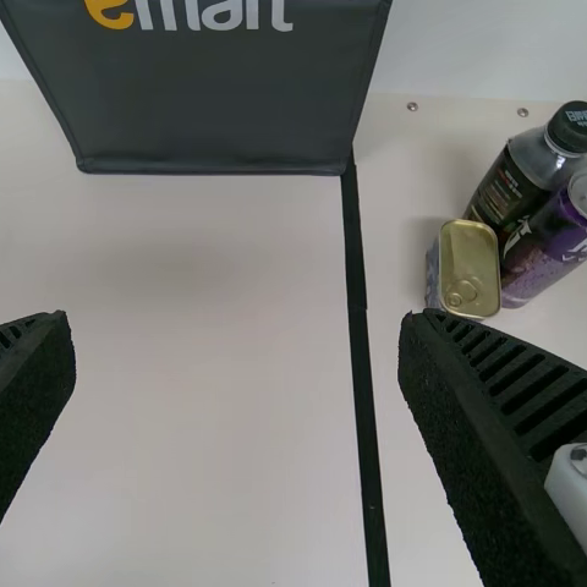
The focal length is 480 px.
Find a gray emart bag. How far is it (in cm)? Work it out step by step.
Pixel: (217, 104)
Edges: (39, 88), (367, 88)
Size in pixels = 367 - 39 = 328 px
True size ≈ 29.1 cm
Depth = focal length × true size / size in pixels = 480 × 29.1 / 328 = 42.6 cm
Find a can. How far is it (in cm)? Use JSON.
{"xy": [558, 243], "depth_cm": 37.7}
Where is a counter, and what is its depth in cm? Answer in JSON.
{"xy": [209, 366], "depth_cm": 44.2}
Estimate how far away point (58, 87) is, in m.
0.420
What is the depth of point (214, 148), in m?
0.500
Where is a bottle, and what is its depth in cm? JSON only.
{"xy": [517, 184], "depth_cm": 41.3}
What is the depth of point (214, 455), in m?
0.409
